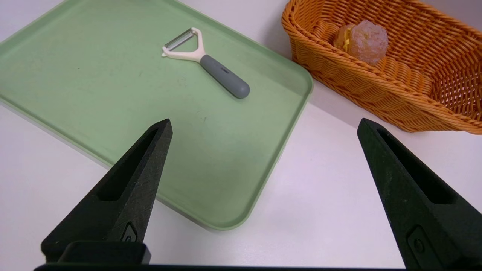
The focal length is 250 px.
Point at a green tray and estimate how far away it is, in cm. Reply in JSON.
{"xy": [75, 94], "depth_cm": 31.0}
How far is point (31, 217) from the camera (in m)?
0.249
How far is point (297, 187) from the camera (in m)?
0.307
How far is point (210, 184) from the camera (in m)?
0.289
